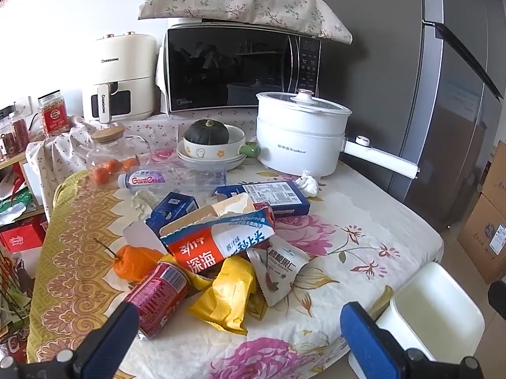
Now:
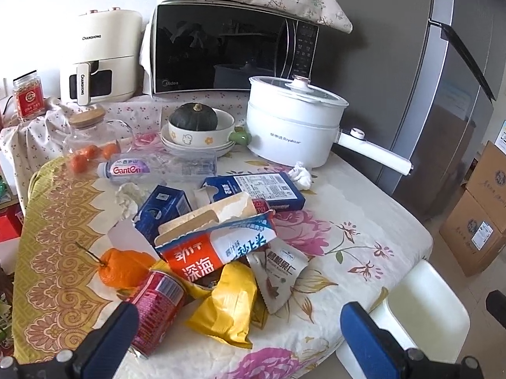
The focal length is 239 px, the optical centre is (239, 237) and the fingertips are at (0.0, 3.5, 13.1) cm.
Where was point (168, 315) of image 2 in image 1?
[170, 300]
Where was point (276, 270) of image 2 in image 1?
[277, 267]
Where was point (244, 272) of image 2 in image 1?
[243, 264]
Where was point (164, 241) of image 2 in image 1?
[168, 232]
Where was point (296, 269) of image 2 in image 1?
[296, 266]
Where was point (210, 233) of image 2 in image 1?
[210, 228]
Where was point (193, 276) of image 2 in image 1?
[196, 268]
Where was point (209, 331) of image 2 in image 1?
[208, 317]
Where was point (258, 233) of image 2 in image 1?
[256, 230]
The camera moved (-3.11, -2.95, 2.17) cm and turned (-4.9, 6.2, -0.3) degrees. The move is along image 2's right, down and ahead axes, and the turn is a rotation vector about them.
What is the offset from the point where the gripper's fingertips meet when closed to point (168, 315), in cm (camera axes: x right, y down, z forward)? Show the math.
In image 1: (170, 300)
Lens distortion: small
Without the rotation = (170, 300) rotated by (4.9, -6.2, 0.3) degrees = (142, 280)
Disparity in y = 280 - 315 = -35 px
Pixels from centre = 280 - 237 = 43 px
Depth = (focal length · move down - pixels from centre · move ahead) / disparity = (239 · (-2.95) - 43 · 2.17) / (-35) = (-705.05 - 93.31) / (-35) = -798.36 / (-35) = 22.8 cm
Right of the camera ≈ -7.2 cm
Down from the camera ≈ 8.0 cm
Offset = (right, down, depth) - fingertips = (-7.2, 8.0, 22.8) - (0.0, 3.5, 13.1) = (-7.2, 4.5, 9.7) cm
Between the fingers? no
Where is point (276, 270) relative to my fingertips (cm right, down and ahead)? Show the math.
In image 1: (277, 267)
Lens distortion: small
Without the rotation = (277, 267) rotated by (4.9, -6.2, 0.3) degrees = (251, 246)
Disparity in x = 251 - 276 = -25 px
Pixels from centre = 251 - 239 = 12 px
Depth = (focal length · move right - pixels from centre · move ahead) / disparity = (239 · (-3.11) - 12 · 2.17) / (-25) = (-743.29 - 26.04) / (-25) = -769.33 / (-25) = 30.8 cm
Right of the camera = (x - centre x) · depth / focal length = (276 - 239) · 30.8 / 239 = 4.8 cm
Down from the camera = (y - centre y) · depth / focal length = (270 - 237) · 30.8 / 239 = 4.3 cm
Offset = (right, down, depth) - fingertips = (4.8, 4.3, 30.8) - (0.0, 3.5, 13.1) = (4.8, 0.8, 17.7) cm
Between the fingers? no
